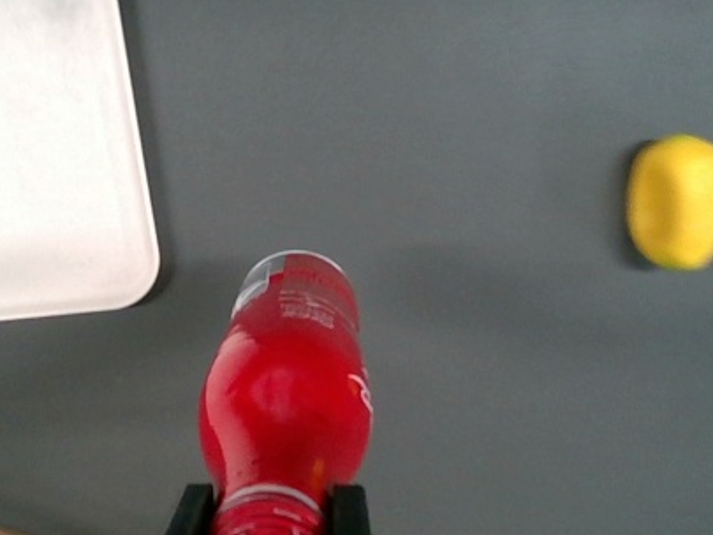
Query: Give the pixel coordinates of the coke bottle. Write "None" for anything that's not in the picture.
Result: <284, 393>
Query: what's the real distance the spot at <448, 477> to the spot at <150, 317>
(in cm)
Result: 23.7 centimeters
